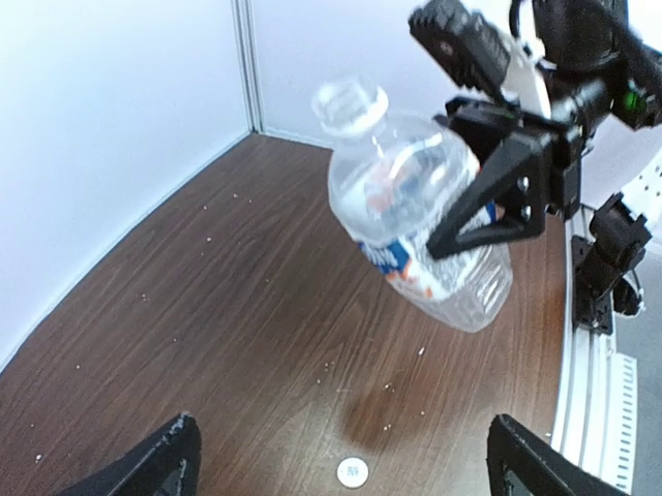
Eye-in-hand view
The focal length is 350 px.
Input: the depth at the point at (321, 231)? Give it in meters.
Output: 0.531 m
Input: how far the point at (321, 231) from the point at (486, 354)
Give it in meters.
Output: 0.298 m
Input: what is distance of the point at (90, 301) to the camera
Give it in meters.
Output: 0.438 m
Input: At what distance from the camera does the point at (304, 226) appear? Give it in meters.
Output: 0.541 m
